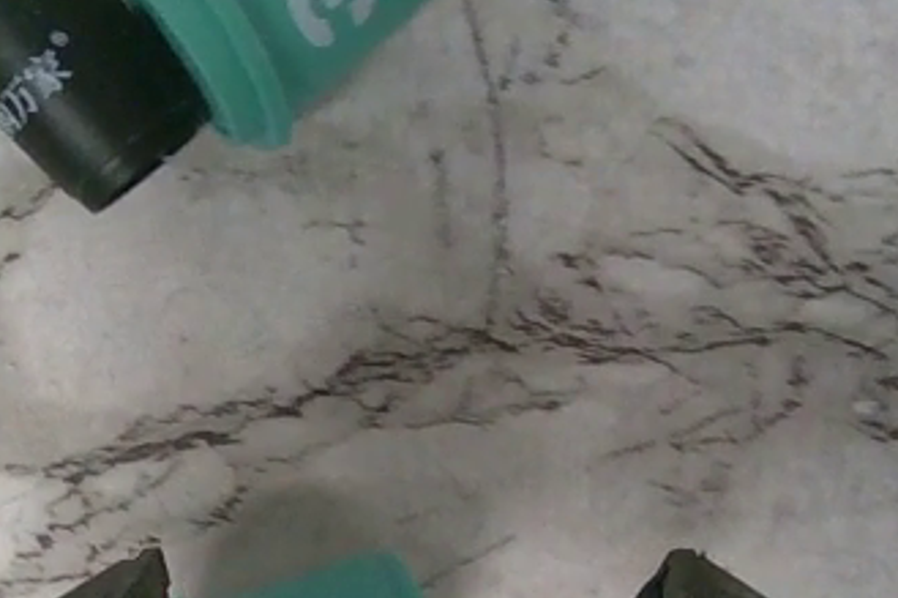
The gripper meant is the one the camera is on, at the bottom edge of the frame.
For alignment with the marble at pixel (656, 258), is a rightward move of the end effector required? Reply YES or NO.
YES.
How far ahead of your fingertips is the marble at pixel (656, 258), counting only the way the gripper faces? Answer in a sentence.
Along where the gripper points, the separation between its tips and the marble at pixel (656, 258) is 0.073 metres.
